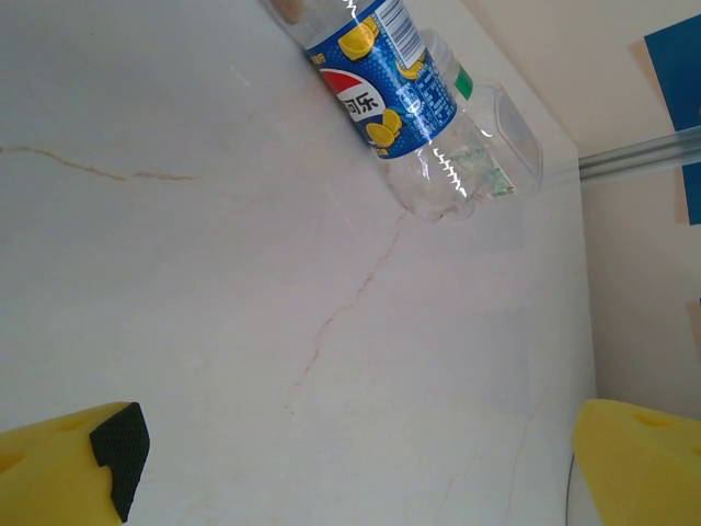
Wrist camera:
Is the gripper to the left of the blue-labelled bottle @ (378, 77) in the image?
Yes.
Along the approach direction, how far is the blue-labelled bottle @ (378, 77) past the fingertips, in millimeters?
Around 180 millimetres.
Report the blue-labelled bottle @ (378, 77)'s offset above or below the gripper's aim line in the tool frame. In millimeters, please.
62 millimetres up.
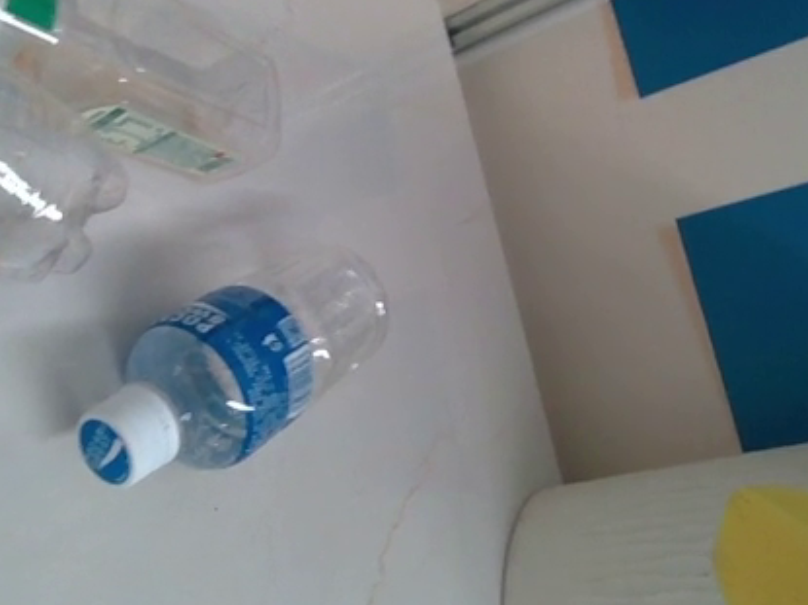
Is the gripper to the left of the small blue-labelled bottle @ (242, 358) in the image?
No.
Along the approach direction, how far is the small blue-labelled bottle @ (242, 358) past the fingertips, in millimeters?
Around 166 millimetres.
